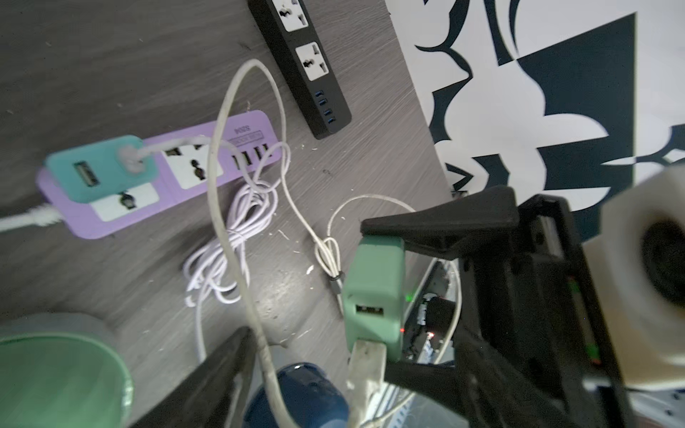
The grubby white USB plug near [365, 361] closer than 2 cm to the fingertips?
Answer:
yes
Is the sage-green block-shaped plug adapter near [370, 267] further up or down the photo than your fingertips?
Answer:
up
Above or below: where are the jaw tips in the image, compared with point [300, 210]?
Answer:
below
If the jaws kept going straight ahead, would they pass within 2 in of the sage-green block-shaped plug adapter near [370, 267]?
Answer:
yes
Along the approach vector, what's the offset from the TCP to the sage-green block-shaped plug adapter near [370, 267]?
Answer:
16 mm
